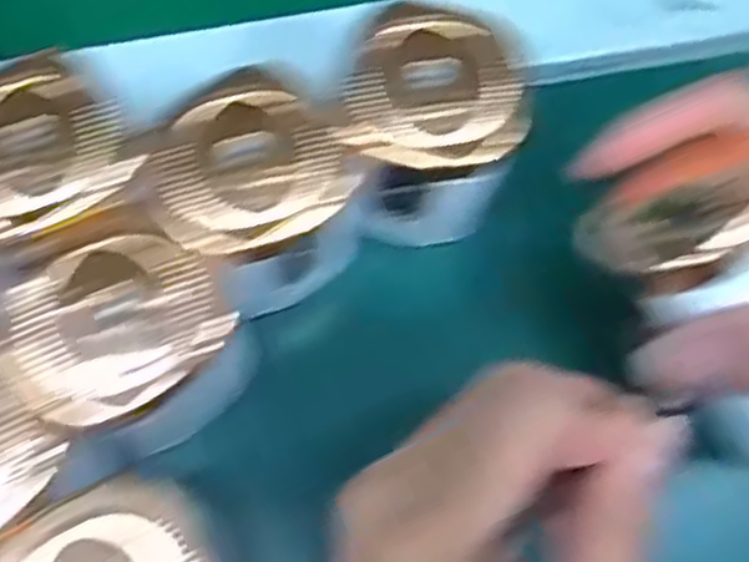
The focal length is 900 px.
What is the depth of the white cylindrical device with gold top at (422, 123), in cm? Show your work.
Edges: (422, 1), (422, 248)
True size ≈ 8.1 cm
Size in pixels = 248 − 1 = 247 px
Depth = focal length × true size ÷ size in pixels = 900 × 8.1 ÷ 247 = 29.5 cm
